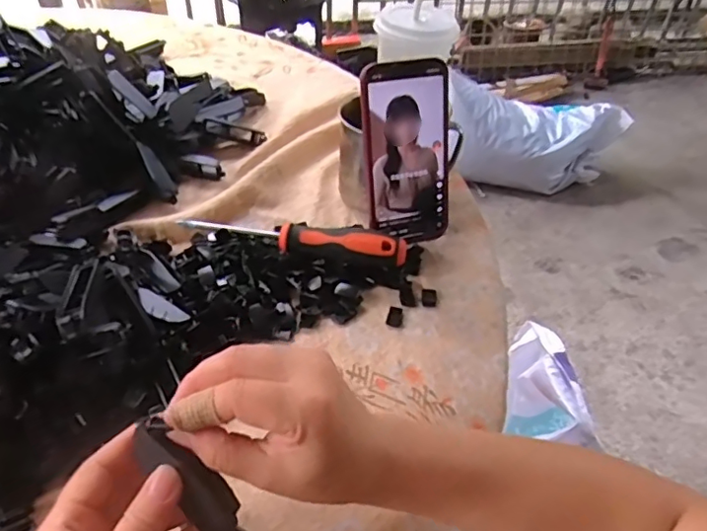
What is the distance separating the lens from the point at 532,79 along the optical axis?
1925mm

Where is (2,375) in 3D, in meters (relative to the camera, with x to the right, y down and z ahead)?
(-0.215, 0.067, 0.335)

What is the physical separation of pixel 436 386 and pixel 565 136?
4.247 feet

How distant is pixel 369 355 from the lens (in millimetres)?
423

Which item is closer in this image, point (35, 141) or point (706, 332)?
point (35, 141)

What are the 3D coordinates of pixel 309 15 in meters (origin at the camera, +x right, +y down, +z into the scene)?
(-0.143, -0.808, 1.773)

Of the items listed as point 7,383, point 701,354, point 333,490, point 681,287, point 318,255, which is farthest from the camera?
point 681,287

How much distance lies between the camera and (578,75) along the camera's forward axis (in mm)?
1850

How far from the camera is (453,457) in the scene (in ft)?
1.04

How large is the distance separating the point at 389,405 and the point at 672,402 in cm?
113.1

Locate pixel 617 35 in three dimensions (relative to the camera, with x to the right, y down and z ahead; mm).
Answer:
(842, -734, 1760)

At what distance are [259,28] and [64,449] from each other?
1.76 m

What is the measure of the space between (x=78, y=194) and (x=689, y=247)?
1.54 m

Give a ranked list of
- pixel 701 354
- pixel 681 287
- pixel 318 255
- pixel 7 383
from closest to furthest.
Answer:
pixel 7 383, pixel 318 255, pixel 701 354, pixel 681 287

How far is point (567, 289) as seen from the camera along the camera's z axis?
1422 millimetres

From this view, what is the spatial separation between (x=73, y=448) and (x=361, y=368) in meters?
0.20

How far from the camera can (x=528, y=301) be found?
55.84 inches

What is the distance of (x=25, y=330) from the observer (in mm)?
341

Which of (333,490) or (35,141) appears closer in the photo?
(333,490)

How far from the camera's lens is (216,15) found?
6.404 ft

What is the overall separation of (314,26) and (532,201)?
884 mm

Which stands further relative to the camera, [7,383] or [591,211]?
[591,211]

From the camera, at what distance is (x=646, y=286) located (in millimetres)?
1458
